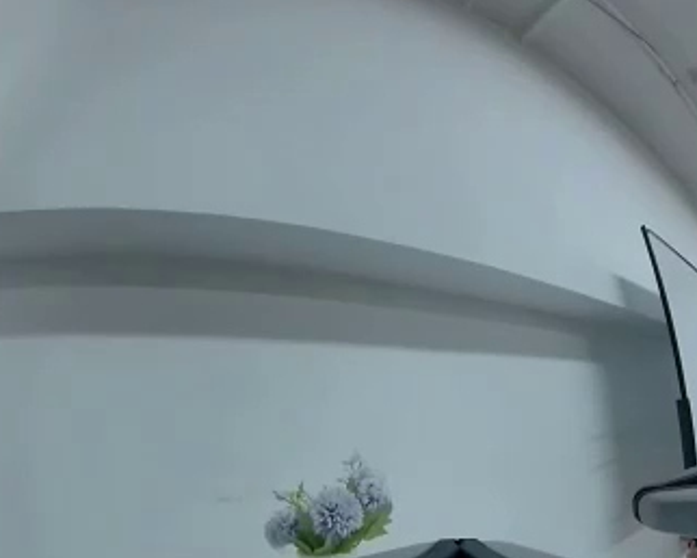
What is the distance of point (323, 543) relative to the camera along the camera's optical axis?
0.291m

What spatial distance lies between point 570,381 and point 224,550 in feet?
3.324

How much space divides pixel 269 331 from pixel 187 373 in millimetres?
167

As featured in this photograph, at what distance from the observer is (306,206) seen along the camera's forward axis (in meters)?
0.599

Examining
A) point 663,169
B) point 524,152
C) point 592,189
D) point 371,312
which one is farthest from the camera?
point 663,169

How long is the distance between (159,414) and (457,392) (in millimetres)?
612

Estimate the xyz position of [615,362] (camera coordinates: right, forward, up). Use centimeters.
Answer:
(100.6, 94.1, -27.1)

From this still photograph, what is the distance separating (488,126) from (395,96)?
0.314 m

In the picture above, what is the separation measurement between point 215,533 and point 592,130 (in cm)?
209.5

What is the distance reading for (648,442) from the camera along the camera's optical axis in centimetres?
82.5

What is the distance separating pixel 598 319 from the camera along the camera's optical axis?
944 mm

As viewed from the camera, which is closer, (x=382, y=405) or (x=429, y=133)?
(x=382, y=405)

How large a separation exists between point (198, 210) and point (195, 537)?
20.61 inches

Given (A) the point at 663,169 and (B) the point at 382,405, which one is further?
(A) the point at 663,169

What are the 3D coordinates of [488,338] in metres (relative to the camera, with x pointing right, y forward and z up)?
(0.361, 0.793, -0.147)

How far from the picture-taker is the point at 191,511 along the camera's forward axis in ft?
1.526

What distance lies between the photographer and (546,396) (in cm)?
76.6

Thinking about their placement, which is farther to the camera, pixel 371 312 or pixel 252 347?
pixel 371 312

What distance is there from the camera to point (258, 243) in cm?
62.4

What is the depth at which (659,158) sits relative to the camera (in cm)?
192.4

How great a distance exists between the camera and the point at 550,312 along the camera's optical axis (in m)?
0.905

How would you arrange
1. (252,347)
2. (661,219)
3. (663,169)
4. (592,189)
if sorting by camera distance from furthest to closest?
1. (663,169)
2. (661,219)
3. (592,189)
4. (252,347)

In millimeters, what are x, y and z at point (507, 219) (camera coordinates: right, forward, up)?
(383, 769, 166)
